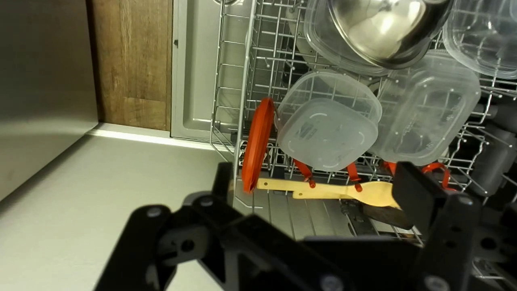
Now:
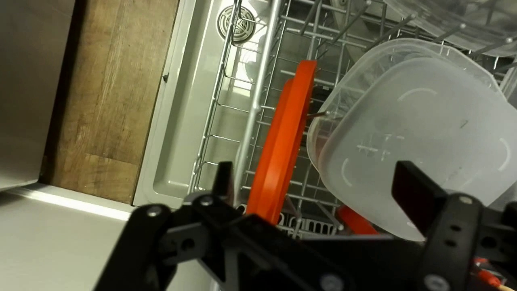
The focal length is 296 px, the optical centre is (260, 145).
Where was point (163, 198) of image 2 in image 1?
[192, 131]
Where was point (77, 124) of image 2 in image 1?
[111, 75]
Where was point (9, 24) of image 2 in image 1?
[52, 21]
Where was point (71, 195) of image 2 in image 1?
[123, 128]
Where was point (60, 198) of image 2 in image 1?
[116, 133]
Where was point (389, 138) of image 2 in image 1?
[309, 132]
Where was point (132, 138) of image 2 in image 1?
[156, 81]
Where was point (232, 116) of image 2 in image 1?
[231, 68]
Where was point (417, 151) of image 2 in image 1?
[323, 137]
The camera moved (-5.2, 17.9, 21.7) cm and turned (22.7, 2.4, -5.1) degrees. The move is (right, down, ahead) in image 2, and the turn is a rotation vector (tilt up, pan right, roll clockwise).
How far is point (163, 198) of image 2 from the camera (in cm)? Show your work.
In image 1: (192, 131)
Lens distortion: small
With the camera's turn undone = (192, 131) rotated by (-22.7, -2.4, 5.1) degrees = (170, 246)
Parallax in y = 246 - 198 = 48 px
Pixels from centre = 246 - 145 = 101 px
Depth = (focal length · move down - pixels from centre · move ahead) / parallax = (296 · 17.9 - 101 · 21.7) / 48 = (5298.4 - 2191.7) / 48 = 3106.7 / 48 = 64.7 cm
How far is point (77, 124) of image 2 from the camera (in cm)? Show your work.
In image 1: (111, 75)
Lens distortion: small
With the camera's turn undone = (111, 75) rotated by (-22.7, -2.4, 5.1) degrees = (100, 180)
Parallax in y = 180 - 124 = 56 px
Pixels from centre = 180 - 145 = 35 px
Depth = (focal length · move down - pixels from centre · move ahead) / parallax = (296 · 17.9 - 35 · 21.7) / 56 = (5298.4 - 759.5) / 56 = 4538.9 / 56 = 81.1 cm
